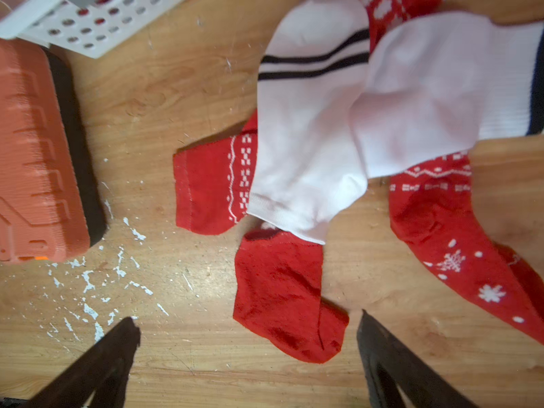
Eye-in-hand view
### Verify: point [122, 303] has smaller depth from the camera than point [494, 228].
No.

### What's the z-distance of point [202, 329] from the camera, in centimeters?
26.3

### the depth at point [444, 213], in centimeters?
16.7

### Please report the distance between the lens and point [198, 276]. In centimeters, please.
24.9

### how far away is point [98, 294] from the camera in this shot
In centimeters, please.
27.1

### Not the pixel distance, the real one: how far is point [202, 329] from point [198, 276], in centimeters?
6.4

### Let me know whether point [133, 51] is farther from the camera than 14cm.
Yes.

